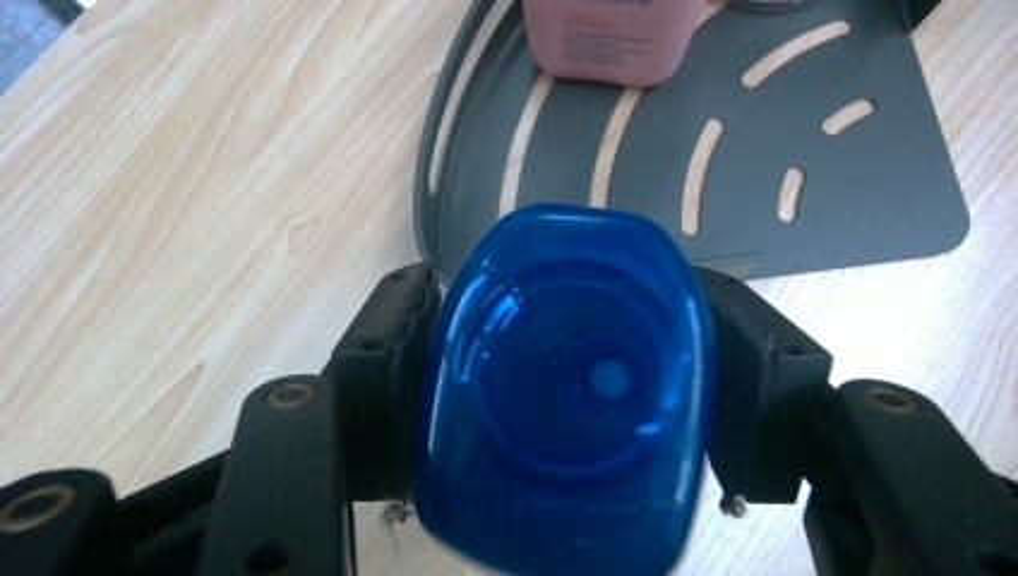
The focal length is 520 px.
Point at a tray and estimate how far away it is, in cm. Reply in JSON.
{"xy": [841, 181], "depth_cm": 22.2}
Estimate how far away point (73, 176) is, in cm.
26.6
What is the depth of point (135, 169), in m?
0.263
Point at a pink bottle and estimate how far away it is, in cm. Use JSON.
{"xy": [613, 37], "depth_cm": 20.3}
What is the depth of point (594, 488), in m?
0.074
